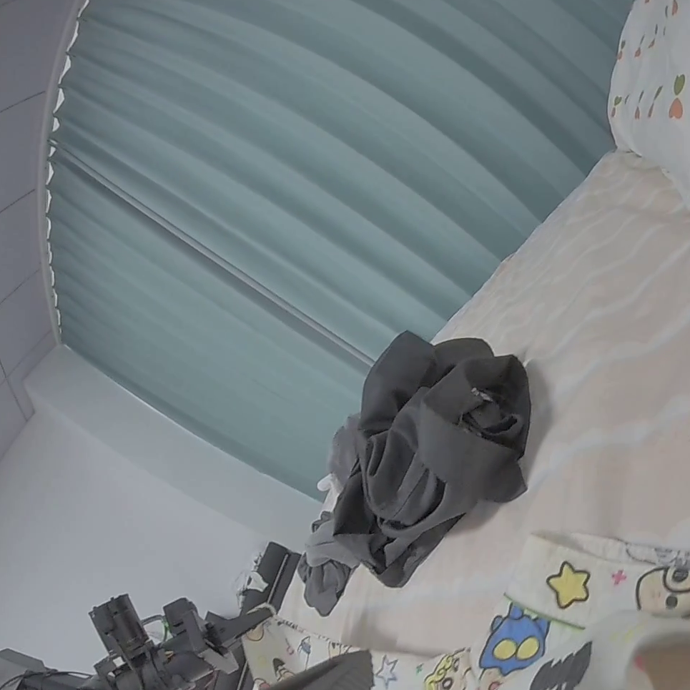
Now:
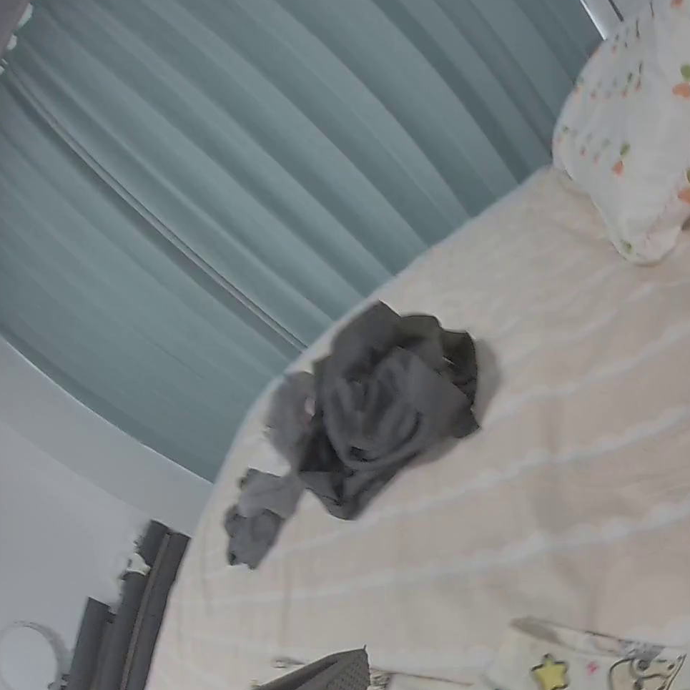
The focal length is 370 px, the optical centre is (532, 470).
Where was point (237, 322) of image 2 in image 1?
[329, 358]
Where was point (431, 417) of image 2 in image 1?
[454, 480]
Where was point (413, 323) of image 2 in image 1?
[452, 351]
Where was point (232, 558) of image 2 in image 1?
[307, 602]
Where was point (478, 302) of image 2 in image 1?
[537, 315]
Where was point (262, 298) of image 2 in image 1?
[350, 333]
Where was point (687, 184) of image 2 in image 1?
out of view
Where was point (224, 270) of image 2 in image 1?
[310, 310]
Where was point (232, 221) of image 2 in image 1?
[309, 263]
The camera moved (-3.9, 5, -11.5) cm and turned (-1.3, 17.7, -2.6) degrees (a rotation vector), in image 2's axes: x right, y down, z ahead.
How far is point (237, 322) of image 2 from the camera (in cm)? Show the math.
In image 1: (329, 358)
Lens distortion: too large to triangulate
Depth ≈ 133.1 cm
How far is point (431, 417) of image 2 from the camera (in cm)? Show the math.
In image 1: (454, 480)
Lens distortion: small
With the camera's turn undone = (454, 480) rotated by (1.3, -17.7, 2.6) degrees = (322, 465)
Disparity in x = 322 - 431 = -109 px
Pixels from centre = 322 - 532 = -210 px
Depth = (focal length × move right - pixels from centre × move ahead) / disparity = (370 × (-3.9) - (-210) × (-11.5)) / (-109) = (-1443 - 2415) / (-109) = -3858 / (-109) = 35.4 cm
